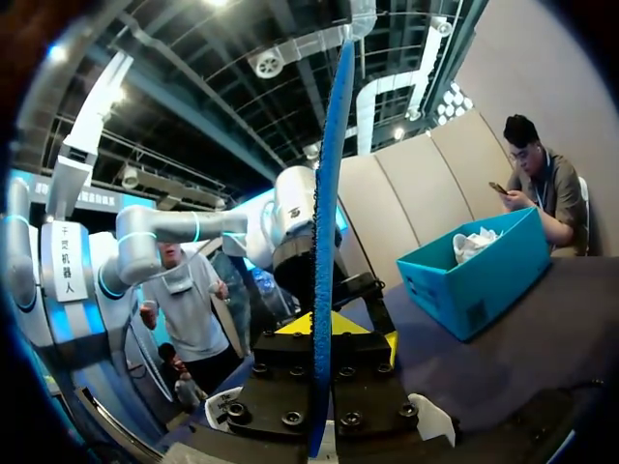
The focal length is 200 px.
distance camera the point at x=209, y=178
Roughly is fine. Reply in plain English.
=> Estimated at 5.4 m.
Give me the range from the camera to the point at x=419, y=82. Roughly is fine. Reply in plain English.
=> Looks like 3.9 m.
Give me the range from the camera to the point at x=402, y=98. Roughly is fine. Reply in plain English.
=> Estimated at 4.8 m.
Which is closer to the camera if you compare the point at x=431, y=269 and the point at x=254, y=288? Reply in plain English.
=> Pretty sure it's the point at x=431, y=269.
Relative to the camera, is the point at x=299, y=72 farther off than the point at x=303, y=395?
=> Yes
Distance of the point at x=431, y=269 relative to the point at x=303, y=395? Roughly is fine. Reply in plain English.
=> Somewhere around 0.4 m.
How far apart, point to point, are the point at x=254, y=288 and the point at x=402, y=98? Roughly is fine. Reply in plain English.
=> 6.3 m
